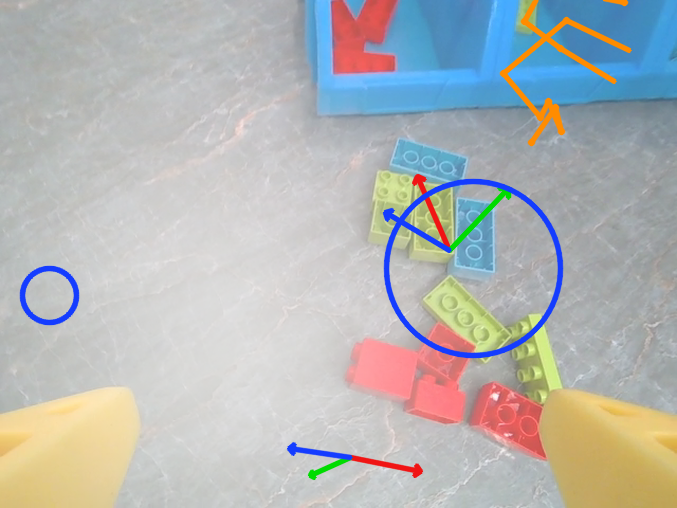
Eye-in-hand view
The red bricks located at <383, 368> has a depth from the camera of 274 mm.
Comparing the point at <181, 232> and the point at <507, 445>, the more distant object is the point at <181, 232>.
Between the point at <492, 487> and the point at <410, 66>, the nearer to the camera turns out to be the point at <492, 487>.
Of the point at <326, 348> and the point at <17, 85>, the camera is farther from the point at <17, 85>.
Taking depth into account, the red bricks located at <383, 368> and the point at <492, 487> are 109 mm apart.
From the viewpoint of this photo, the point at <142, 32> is 434 mm away.
